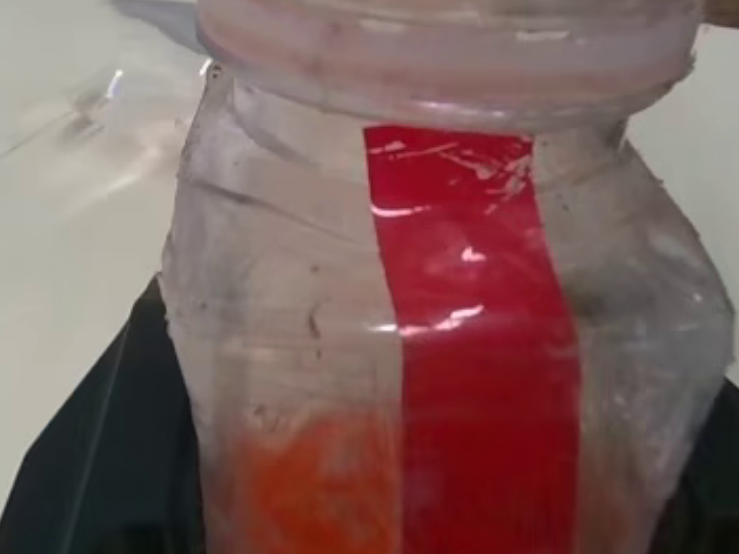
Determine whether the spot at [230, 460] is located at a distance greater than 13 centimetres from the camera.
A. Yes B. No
B. No
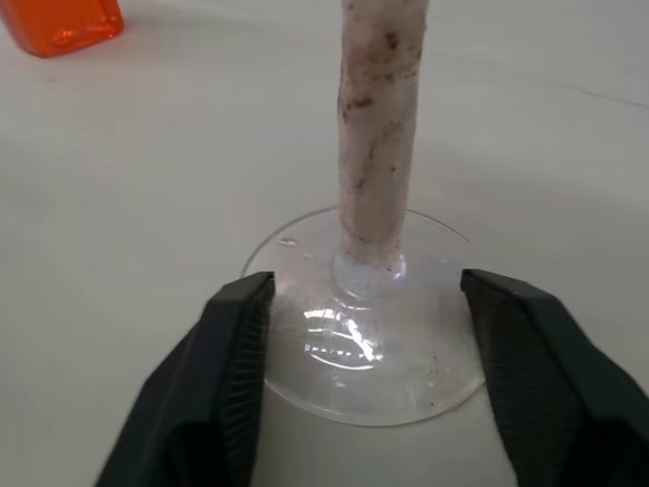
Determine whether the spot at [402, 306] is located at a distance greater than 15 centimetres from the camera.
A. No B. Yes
A. No
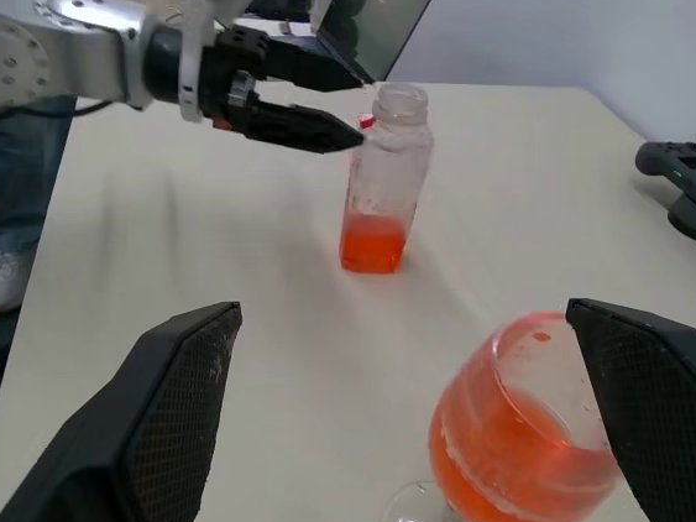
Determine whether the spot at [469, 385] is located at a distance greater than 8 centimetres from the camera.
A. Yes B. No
A. Yes
